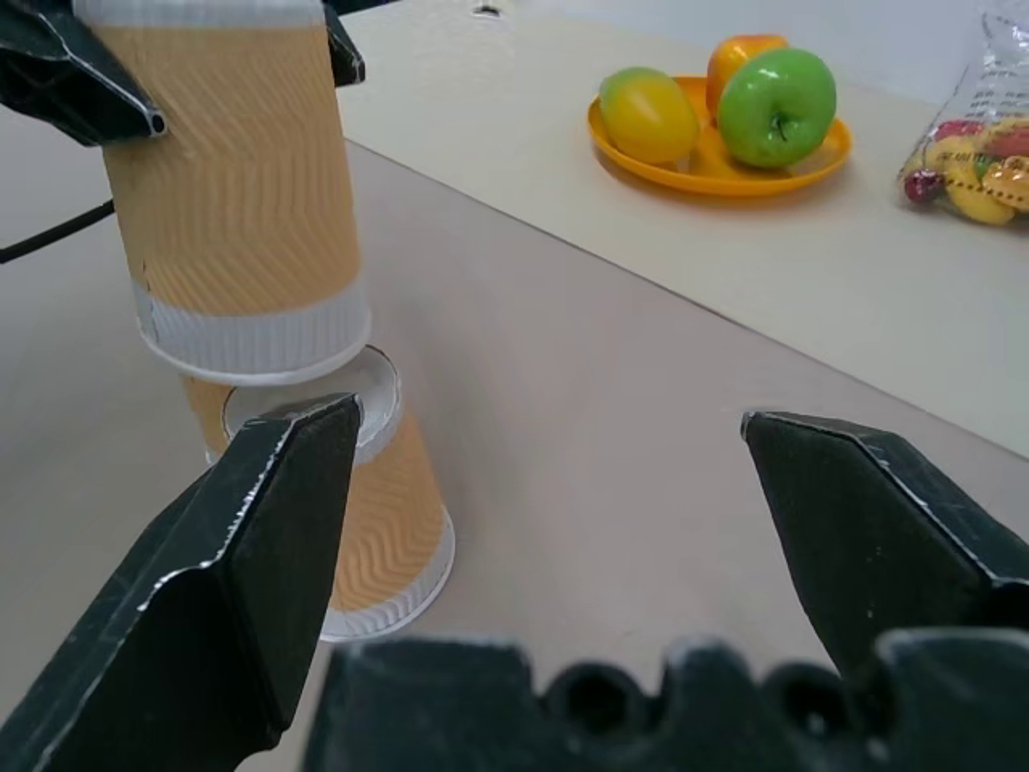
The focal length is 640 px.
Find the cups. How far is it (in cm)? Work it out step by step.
Pixel: (232, 192)
Edge pixels: (116, 202), (346, 166)
Size in the image = sqrt((346 - 116)^2 + (202 - 166)^2) = 233 px
Actual size: about 5.5 cm
Depth = focal length * actual size / size in the image = 640 * 5.5 / 233 = 15.1 cm
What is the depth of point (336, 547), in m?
0.09
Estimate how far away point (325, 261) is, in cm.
16.2
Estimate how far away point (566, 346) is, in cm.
33.1
